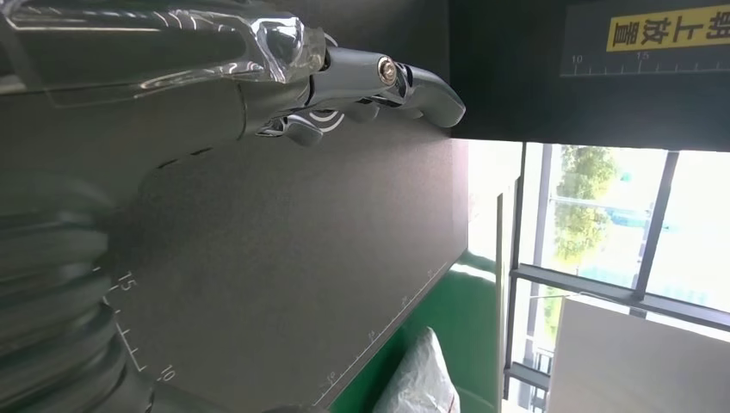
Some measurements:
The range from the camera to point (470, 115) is 37 cm.
